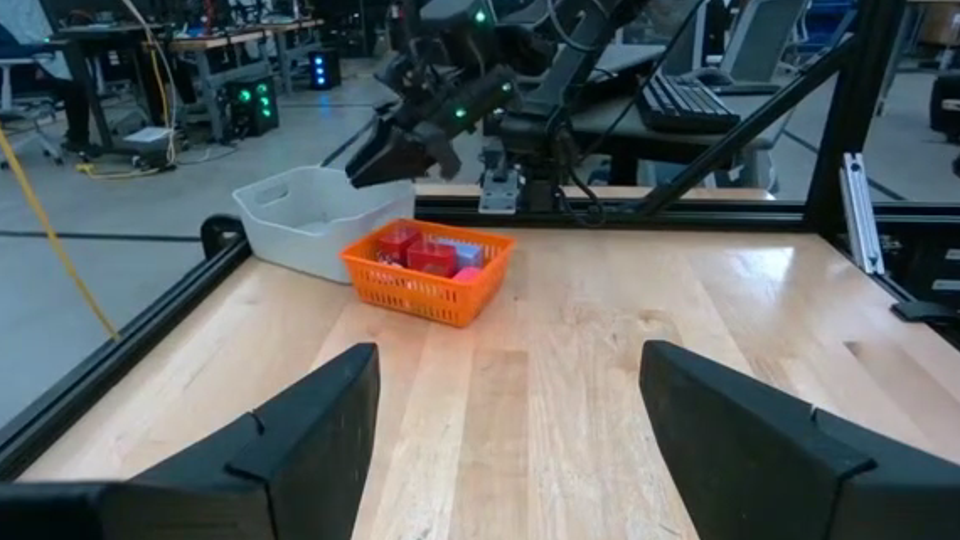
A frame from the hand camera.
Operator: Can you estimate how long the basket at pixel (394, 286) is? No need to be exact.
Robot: About 16 cm.
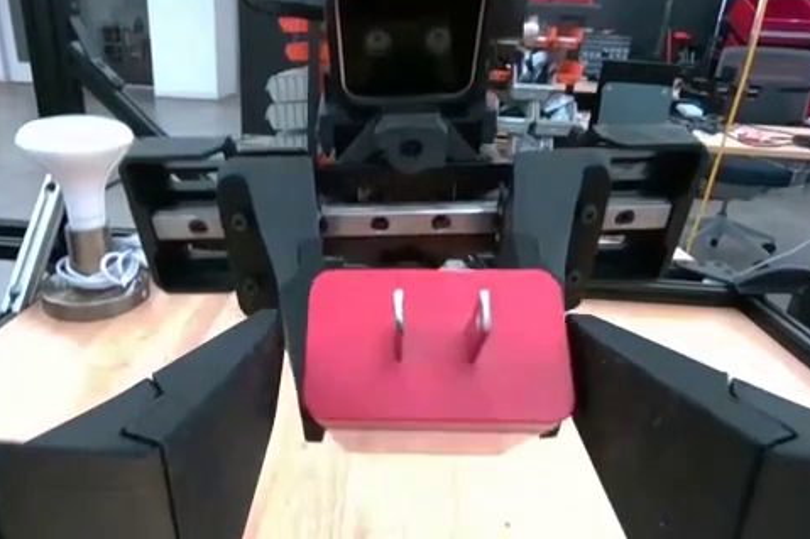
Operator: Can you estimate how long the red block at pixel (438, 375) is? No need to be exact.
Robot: About 5 cm.
